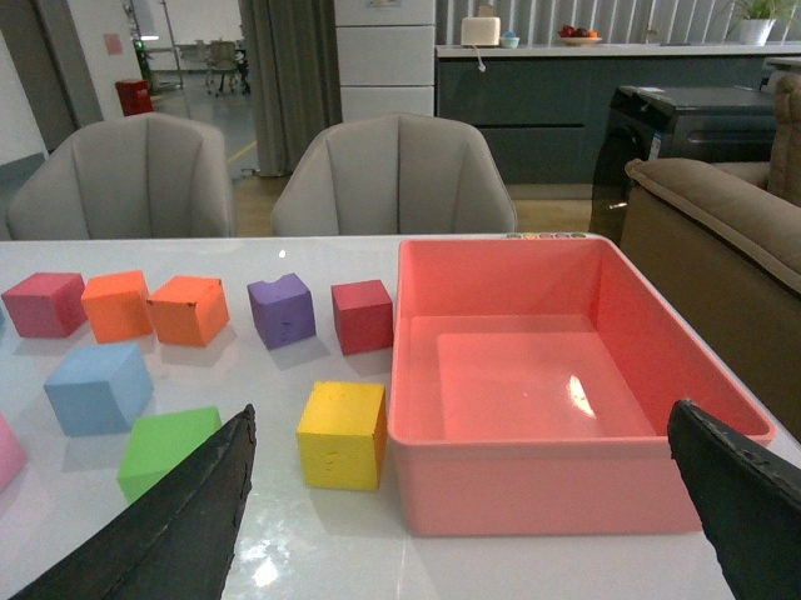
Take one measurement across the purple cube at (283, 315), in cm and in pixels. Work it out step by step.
Real size ≈ 7.5 cm
Endpoints: (275, 281), (291, 343)
Size in pixels = √((291 - 275)² + (343 - 281)²) = 64 px
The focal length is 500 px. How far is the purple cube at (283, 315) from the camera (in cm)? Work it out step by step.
Distance = focal length × real size / size in pixels = 500 × 7.5 / 64 = 58.6 cm
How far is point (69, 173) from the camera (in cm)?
101.5
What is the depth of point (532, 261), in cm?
59.1
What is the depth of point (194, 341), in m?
0.581
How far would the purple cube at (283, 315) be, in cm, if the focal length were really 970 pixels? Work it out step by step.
Distance = focal length × real size / size in pixels = 970 × 7.5 / 64 = 113.7 cm
